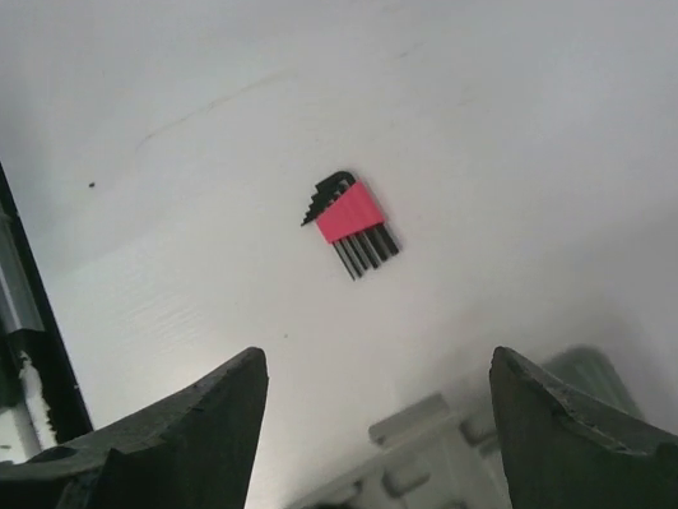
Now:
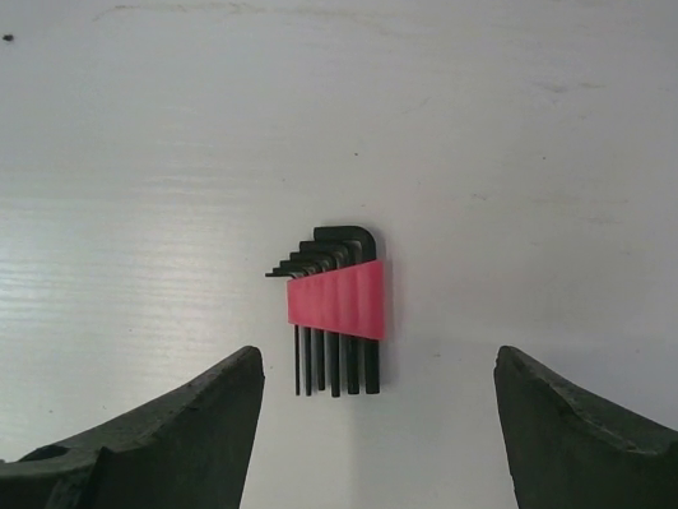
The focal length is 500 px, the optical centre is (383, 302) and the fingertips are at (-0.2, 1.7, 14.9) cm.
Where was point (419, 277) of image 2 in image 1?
[386, 180]
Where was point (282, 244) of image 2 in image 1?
[301, 205]
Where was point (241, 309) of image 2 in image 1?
[296, 252]
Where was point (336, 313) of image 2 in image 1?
[351, 221]
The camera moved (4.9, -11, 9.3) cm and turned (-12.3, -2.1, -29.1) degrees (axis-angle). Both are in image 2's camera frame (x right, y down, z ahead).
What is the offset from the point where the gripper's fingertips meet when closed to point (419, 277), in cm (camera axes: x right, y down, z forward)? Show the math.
Same point in image 1: (386, 180)
Lens distortion: small
With the camera's turn undone = (386, 180) rotated by (12.3, 2.1, 29.1) degrees = (496, 86)
Shift in y = 86 - 277 = -191 px
Pixels from centre = 86 - 302 = -216 px
Depth = (focal length × move down - pixels from centre × move ahead) / shift = (500 × (-11) - (-216) × 9.3) / (-191) = (-5500 - (-2008.8)) / (-191) = -3491.2 / (-191) = 18.3 cm
Right of the camera = (x - centre x) × depth / focal length = (419 - 383) × 18.3 / 500 = 1.3 cm
Down from the camera = (y - centre y) × depth / focal length = (277 - 302) × 18.3 / 500 = -0.9 cm
Offset = (right, down, depth) - fingertips = (1.3, -0.9, 18.3) - (-0.2, 1.7, 14.9) = (1.5, -2.6, 3.4) cm
Between the fingers? no
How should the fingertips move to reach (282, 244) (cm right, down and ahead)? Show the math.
Same point in image 1: (301, 205)
Lens distortion: small
With the camera's turn undone = (301, 205) rotated by (12.3, 2.1, 29.1) degrees = (403, 66)
Shift in y = 66 - 244 = -178 px
Pixels from centre = 66 - 302 = -236 px
Depth = (focal length × move down - pixels from centre × move ahead) / shift = (500 × (-11) - (-236) × 9.3) / (-178) = (-5500 - (-2194.8)) / (-178) = -3305.2 / (-178) = 18.6 cm
Right of the camera = (x - centre x) × depth / focal length = (282 - 383) × 18.6 / 500 = -3.8 cm
Down from the camera = (y - centre y) × depth / focal length = (244 - 302) × 18.6 / 500 = -2.2 cm
Offset = (right, down, depth) - fingertips = (-3.8, -2.2, 18.6) - (-0.2, 1.7, 14.9) = (-3.6, -3.9, 3.7) cm
Between the fingers? no
